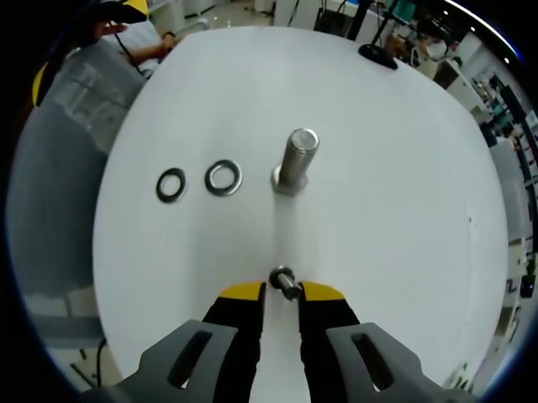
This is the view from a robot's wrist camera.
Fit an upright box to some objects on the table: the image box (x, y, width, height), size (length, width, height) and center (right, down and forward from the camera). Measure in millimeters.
large metal bolt: [272, 128, 47, 68], [27, 22, 66], [17, -24, 128] mm

